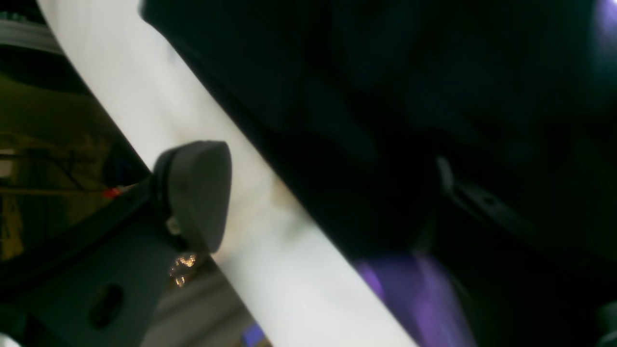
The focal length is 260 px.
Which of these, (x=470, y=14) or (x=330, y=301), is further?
(x=330, y=301)

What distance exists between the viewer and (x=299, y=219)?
0.549 ft

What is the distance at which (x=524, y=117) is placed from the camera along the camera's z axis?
0.109m

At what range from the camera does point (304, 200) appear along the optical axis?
0.161 metres

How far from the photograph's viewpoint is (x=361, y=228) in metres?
0.147

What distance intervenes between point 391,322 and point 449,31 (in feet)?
0.490

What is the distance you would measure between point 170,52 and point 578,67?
0.243 m

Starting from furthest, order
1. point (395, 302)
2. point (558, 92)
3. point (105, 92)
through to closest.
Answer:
point (105, 92), point (395, 302), point (558, 92)

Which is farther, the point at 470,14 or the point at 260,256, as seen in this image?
the point at 260,256

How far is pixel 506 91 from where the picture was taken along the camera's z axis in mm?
111

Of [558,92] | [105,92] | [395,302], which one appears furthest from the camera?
[105,92]

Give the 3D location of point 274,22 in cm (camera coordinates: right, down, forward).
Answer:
(-2.0, -8.8, 15.4)

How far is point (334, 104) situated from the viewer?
0.142 m

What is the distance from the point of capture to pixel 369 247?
14.6cm

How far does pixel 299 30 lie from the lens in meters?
0.146

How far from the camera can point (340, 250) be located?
15.5 cm

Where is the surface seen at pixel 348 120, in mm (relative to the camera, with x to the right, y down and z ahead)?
(21, -28, 140)

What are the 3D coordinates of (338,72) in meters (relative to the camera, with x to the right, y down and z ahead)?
(0.015, -0.053, 0.138)

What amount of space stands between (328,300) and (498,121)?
0.434 feet

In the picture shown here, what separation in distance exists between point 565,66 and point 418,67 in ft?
0.179

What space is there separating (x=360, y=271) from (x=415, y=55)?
0.379 ft

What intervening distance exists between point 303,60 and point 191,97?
100 millimetres

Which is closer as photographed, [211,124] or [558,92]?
[558,92]
